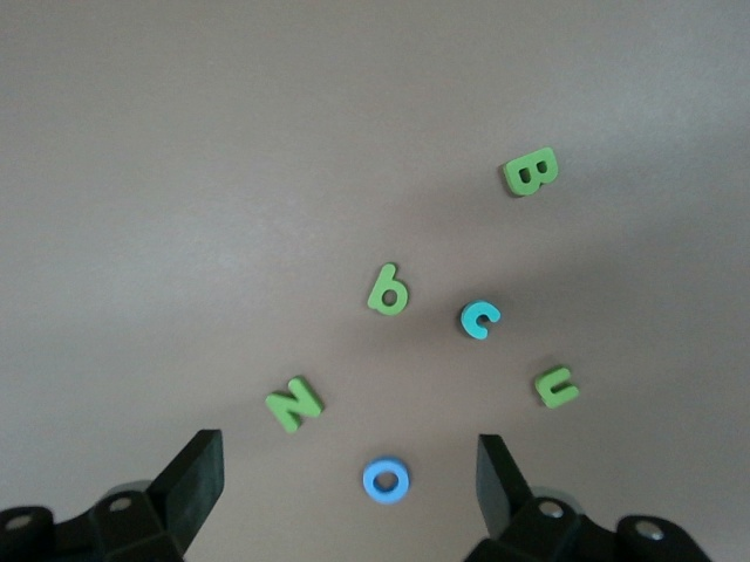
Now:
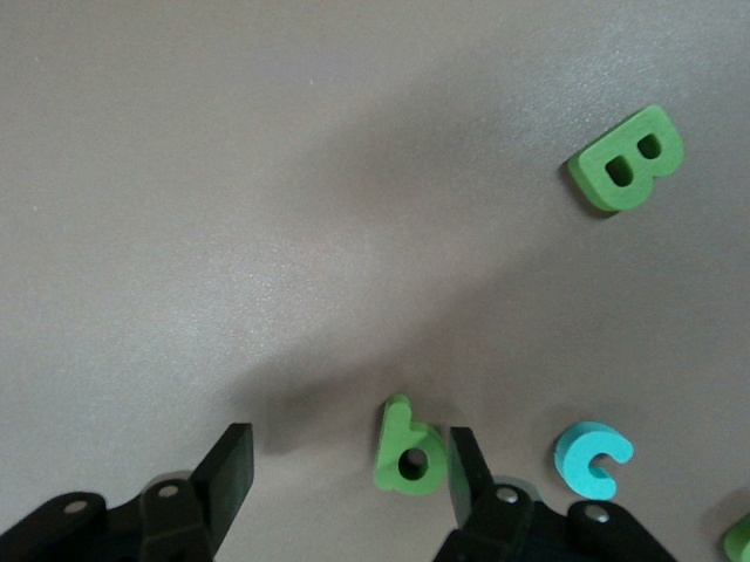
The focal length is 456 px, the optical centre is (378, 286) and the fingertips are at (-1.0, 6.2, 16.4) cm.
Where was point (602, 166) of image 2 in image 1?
[517, 171]
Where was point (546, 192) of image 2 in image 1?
[489, 178]
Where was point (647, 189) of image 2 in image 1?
[536, 187]
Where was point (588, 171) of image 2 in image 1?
[510, 172]
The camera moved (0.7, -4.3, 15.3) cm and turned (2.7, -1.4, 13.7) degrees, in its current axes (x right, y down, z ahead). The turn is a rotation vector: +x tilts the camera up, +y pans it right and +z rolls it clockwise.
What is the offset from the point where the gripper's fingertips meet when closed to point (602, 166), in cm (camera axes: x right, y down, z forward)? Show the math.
Same point in image 1: (517, 171)
Lens distortion: small
With the camera's turn undone = (517, 171) rotated by (-2.7, 1.4, -13.7) degrees = (499, 162)
Shift in x = 499 - 602 = -103 px
Pixels from centre = 499 - 378 = 121 px
Depth = (focal length * move right - pixels from centre * move ahead) / shift = (456 * 0.7 - 121 * 15.3) / (-103) = (319.2 - 1851.3) / (-103) = -1532.1 / (-103) = 14.9 cm
Right of the camera = (x - centre x) * depth / focal length = (602 - 378) * 14.9 / 456 = 7.3 cm
Down from the camera = (y - centre y) * depth / focal length = (166 - 286) * 14.9 / 456 = -3.9 cm
Offset = (right, down, depth) - fingertips = (7.3, -3.9, 14.9) - (-1.0, 6.2, 16.4) = (8.3, -10.1, -1.5) cm
Between the fingers? no
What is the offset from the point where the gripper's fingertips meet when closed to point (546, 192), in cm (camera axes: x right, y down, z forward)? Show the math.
Same point in image 1: (489, 178)
Lens distortion: small
With the camera's turn undone = (489, 178) rotated by (-2.7, 1.4, -13.7) degrees = (473, 175)
Shift in x = 473 - 546 = -73 px
Pixels from centre = 473 - 378 = 95 px
Depth = (focal length * move right - pixels from centre * move ahead) / shift = (456 * 0.7 - 95 * 15.3) / (-73) = (319.2 - 1453.5) / (-73) = -1134.3 / (-73) = 15.5 cm
Right of the camera = (x - centre x) * depth / focal length = (546 - 378) * 15.5 / 456 = 5.7 cm
Down from the camera = (y - centre y) * depth / focal length = (192 - 286) * 15.5 / 456 = -3.2 cm
Offset = (right, down, depth) - fingertips = (5.7, -3.2, 15.5) - (-1.0, 6.2, 16.4) = (6.7, -9.4, -0.9) cm
Between the fingers? no
